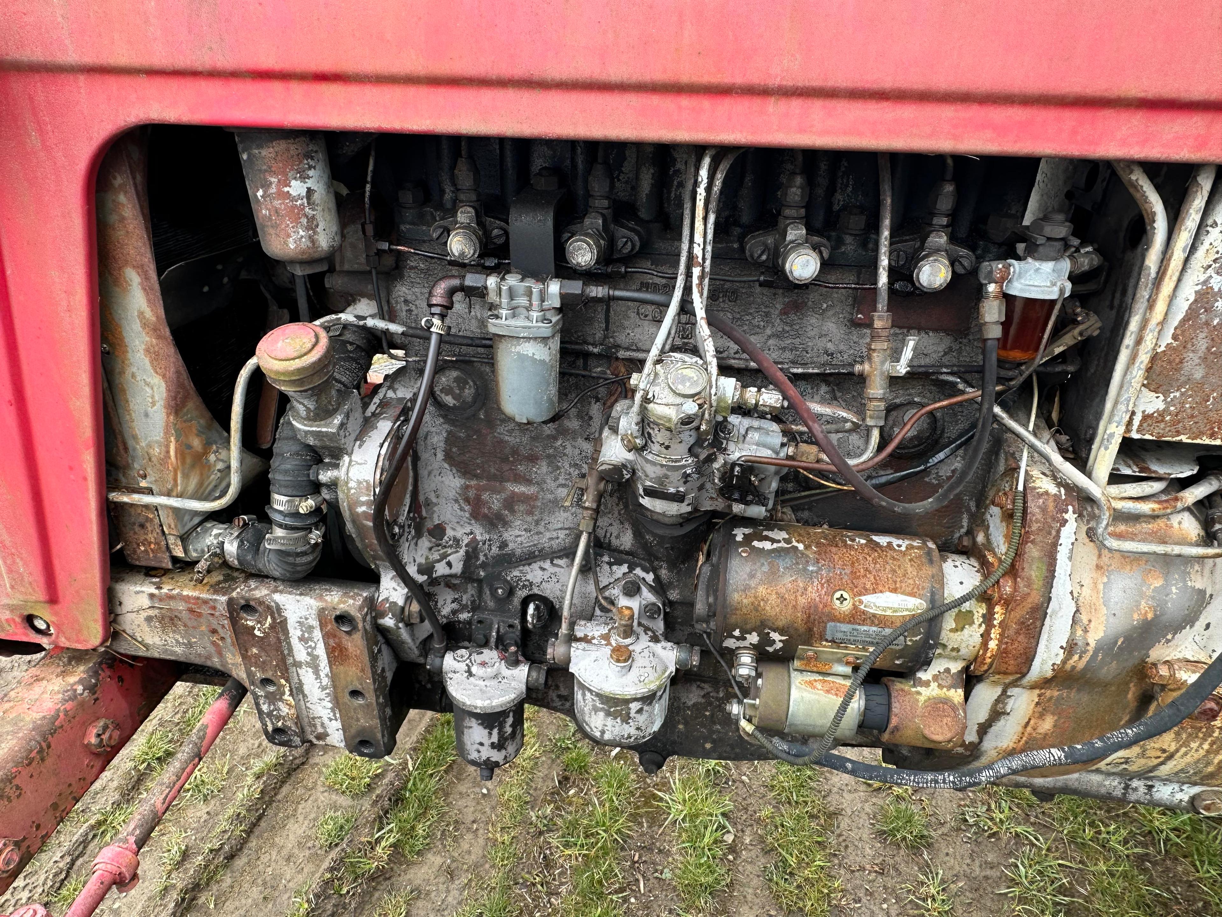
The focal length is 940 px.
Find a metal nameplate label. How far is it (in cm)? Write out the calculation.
Position in the image: (859, 635)
Opposite edges: (825, 631), (903, 641)
Size in the image = sqrt((903 - 825)^2 + (641 - 631)^2) = 79 px
Real size: about 6.6 cm
Depth = focal length * real size / size in the image = 940 * 6.6 / 79 = 78.5 cm
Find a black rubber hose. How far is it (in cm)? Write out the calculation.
Position in the image: (824, 438)
Opposite edges: (607, 295), (974, 467)
Size in the image = sqrt((974 - 607)^2 + (467 - 295)^2) = 405 px
Real size: about 32.2 cm
Depth = focal length * real size / size in the image = 940 * 32.2 / 405 = 74.7 cm
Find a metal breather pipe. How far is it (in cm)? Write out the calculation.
Position in the image: (1149, 327)
Opposite edges: (1092, 478), (1207, 165)
Size in the image = sqrt((1207 - 1092)^2 + (478 - 165)^2) = 333 px
Real size: about 24.6 cm
Depth = focal length * real size / size in the image = 940 * 24.6 / 333 = 69.4 cm
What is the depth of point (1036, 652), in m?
0.773
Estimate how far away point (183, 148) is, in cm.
83.4
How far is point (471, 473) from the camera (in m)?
0.934
